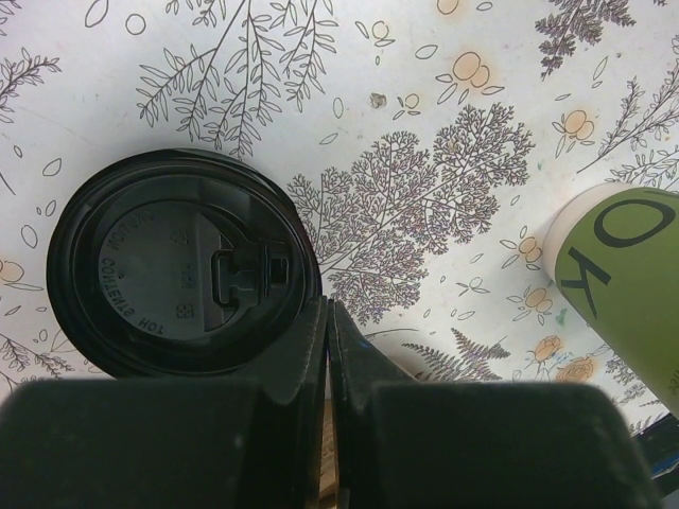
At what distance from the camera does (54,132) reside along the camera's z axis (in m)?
0.144

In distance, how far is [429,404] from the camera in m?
0.032

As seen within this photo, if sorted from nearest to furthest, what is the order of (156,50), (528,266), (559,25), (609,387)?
(156,50) → (559,25) → (528,266) → (609,387)

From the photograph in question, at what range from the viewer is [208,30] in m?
0.138

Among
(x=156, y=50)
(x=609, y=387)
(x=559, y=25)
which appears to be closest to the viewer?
(x=156, y=50)

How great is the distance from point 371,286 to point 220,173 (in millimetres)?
96

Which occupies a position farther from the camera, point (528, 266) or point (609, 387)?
point (609, 387)

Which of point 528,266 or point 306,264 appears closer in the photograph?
point 306,264

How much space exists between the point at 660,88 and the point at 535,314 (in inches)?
4.84

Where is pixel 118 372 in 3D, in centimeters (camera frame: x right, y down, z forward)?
(-8.1, 4.3, 15.7)

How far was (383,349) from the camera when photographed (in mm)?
225

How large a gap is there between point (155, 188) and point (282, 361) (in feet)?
0.272

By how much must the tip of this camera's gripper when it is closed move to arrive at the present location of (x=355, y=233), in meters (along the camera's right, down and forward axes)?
(0.012, -0.029, 0.038)

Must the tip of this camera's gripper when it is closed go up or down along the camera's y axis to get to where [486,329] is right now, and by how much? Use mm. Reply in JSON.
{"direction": "down", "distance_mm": 22}

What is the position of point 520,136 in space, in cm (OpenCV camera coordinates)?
(8.2, -5.3, 17.9)

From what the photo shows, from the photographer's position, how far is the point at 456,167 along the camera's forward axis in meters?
0.181

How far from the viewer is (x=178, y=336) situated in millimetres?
166

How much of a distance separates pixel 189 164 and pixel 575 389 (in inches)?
5.05

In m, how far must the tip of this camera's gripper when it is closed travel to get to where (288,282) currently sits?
0.021

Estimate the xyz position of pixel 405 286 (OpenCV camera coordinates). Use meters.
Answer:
(0.037, 0.014, 0.207)

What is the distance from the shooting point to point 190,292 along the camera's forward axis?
0.159m

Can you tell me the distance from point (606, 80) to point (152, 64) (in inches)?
7.12

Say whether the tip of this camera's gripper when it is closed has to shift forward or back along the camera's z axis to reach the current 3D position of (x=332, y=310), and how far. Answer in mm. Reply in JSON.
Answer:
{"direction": "back", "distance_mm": 21}

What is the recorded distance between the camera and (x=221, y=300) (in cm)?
16.1

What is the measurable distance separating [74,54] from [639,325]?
21.7cm

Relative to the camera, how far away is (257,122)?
156mm
